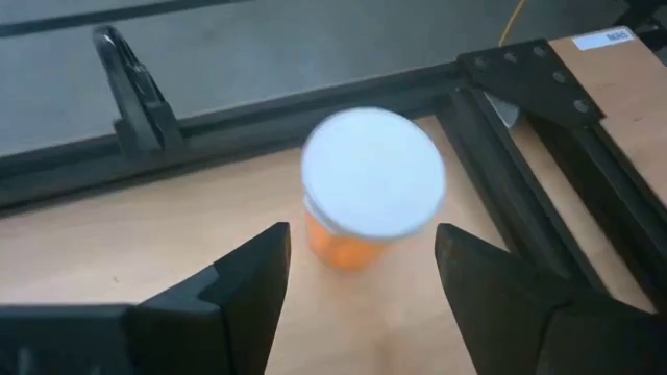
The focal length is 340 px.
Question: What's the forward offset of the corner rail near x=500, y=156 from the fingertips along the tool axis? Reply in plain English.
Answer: Looking down the gripper's axis, the fingertips are behind the corner rail near x=500, y=156 by 6.8 centimetres.

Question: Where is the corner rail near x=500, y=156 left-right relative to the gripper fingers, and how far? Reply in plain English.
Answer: Relative to the jaws, the side-to-side position of the corner rail near x=500, y=156 is 7.4 centimetres to the right.

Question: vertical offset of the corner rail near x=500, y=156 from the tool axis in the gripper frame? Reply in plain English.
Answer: For the arm to point straight at the corner rail near x=500, y=156, its up/down shift in the gripper's own frame is 1.0 centimetres up.

